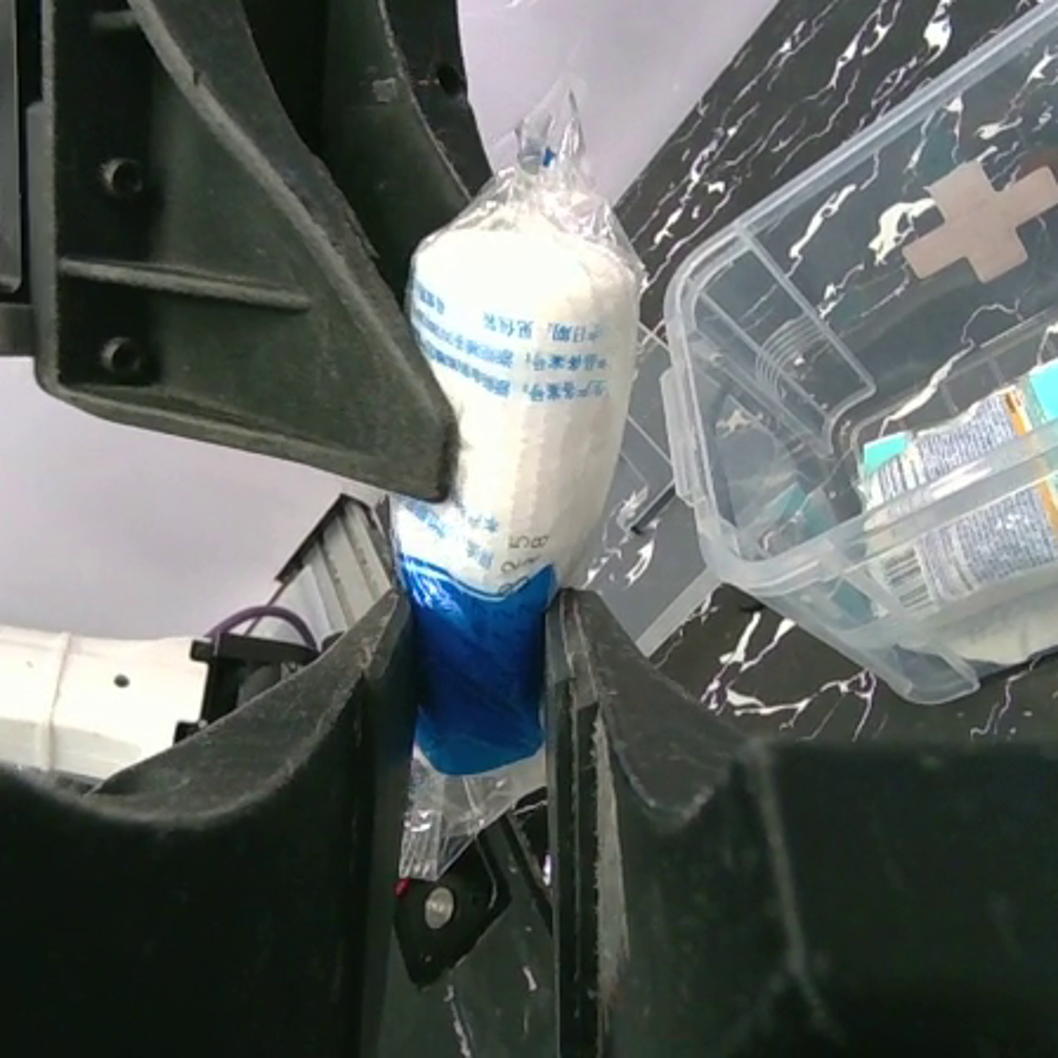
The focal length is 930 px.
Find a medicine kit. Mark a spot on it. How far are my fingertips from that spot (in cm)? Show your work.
Where the fingertips would meet: at (484, 604), depth: about 14.9 cm
Medicine kit: at (924, 449), depth: about 35.3 cm
Ahead = object depth - fingertip depth = 35.3 - 14.9 = 20.4 cm
Right of the fingertips: about 15.7 cm
Down from the fingertips: about -3.6 cm
Total distance = sqrt(ahead^2 + right^2 + down^2) = sqrt(20.4^2 + 15.7^2 + (-3.6)^2) = 26.0 cm
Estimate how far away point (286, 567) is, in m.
0.786
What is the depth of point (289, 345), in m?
0.140
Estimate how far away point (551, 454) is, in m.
0.126
